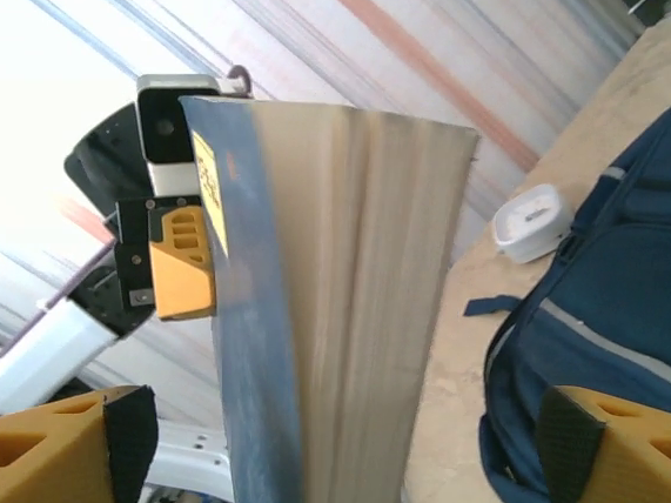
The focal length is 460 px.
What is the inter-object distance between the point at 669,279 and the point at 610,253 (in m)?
0.070

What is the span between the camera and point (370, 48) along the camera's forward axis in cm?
70.6

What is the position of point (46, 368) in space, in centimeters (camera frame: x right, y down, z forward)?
(-25.5, 10.3, 41.1)

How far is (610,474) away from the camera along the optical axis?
7.0cm

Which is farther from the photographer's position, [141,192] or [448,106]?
[448,106]

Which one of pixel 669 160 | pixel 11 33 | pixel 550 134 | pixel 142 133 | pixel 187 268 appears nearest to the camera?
pixel 187 268

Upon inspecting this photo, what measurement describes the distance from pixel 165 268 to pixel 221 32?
0.593m

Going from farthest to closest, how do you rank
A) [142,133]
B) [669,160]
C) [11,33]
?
[11,33]
[669,160]
[142,133]

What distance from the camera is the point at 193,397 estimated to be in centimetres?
80.1

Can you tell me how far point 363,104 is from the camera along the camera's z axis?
0.727 metres

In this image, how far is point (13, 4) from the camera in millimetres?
645

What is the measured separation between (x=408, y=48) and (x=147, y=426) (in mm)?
727

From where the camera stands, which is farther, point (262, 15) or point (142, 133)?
point (262, 15)

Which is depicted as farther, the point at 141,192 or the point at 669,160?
the point at 669,160

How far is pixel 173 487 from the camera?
47.2 cm

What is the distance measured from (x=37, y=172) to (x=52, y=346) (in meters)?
0.419

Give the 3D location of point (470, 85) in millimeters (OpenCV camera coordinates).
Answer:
(218, -269, 736)

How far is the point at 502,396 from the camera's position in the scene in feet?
1.306

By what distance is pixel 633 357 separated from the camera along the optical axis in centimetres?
30.3

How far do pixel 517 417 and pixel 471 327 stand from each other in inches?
9.24

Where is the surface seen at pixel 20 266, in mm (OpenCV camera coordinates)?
(-496, 23, 730)

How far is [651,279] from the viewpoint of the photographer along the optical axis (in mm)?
344

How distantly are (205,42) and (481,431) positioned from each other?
0.632m
